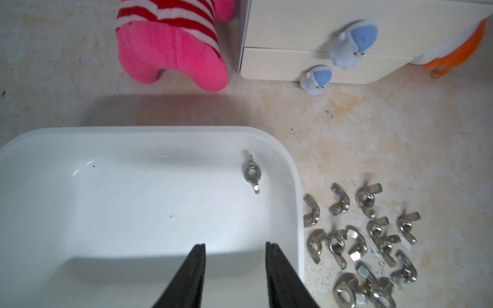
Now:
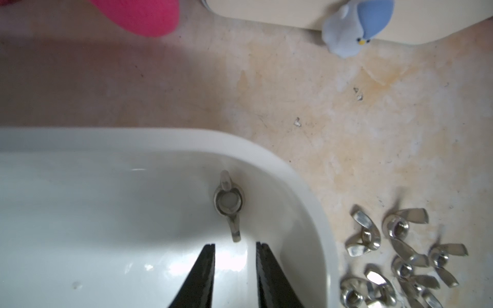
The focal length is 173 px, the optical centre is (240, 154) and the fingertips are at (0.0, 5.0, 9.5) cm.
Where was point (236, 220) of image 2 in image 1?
[256, 184]
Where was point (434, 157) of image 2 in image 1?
[390, 153]
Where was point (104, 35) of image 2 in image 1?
[191, 91]
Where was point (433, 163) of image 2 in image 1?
[390, 157]
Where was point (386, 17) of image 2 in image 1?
[328, 76]
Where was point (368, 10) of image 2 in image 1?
[319, 74]
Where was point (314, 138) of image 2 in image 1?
[303, 140]
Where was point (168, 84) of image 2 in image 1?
[220, 113]
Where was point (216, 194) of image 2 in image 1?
[245, 169]
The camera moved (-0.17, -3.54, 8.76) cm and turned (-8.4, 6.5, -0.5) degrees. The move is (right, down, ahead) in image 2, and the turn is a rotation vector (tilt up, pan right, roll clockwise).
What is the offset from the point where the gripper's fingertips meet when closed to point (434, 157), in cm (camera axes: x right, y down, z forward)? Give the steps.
In image 1: (390, 153)
Lens distortion: small
With the camera's turn undone = (390, 153) rotated by (8.4, -6.5, 0.5) degrees = (360, 130)
Shift in x = 360 − 434 = -74 px
Pixels from centre = 360 − 240 = 120 px
Depth = (focal length × move right − pixels from centre × move ahead) ÷ shift = (173 × (-0.17) − 120 × 8.76) ÷ (-74) = (-29.41 − 1051.2) ÷ (-74) = -1080.61 ÷ (-74) = 14.6 cm
Right of the camera ≈ 16.6 cm
Down from the camera ≈ 0.3 cm
From the fingertips = (right, down, depth) − fingertips = (16.6, 0.3, 14.6) − (0.0, 5.0, 9.5) = (16.6, -4.7, 5.1) cm
Would the fingertips close on that exact spot? no
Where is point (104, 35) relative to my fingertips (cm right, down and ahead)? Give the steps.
In image 1: (191, 91)
Lens distortion: small
With the camera's turn undone = (191, 91) rotated by (8.4, -6.5, 0.5) degrees = (165, 56)
Shift in x = 165 − 104 = 61 px
Pixels from centre = 165 − 240 = -75 px
Depth = (focal length × move right − pixels from centre × move ahead) ÷ shift = (173 × (-0.17) − (-75) × 8.76) ÷ 61 = (-29.41 − (-657)) ÷ 61 = 627.59 ÷ 61 = 10.3 cm
Right of the camera ≈ -8.1 cm
Down from the camera ≈ -6.7 cm
From the fingertips = (right, down, depth) − fingertips = (-8.1, -6.7, 10.3) − (0.0, 5.0, 9.5) = (-8.1, -11.7, 0.8) cm
Would the fingertips close on that exact spot? no
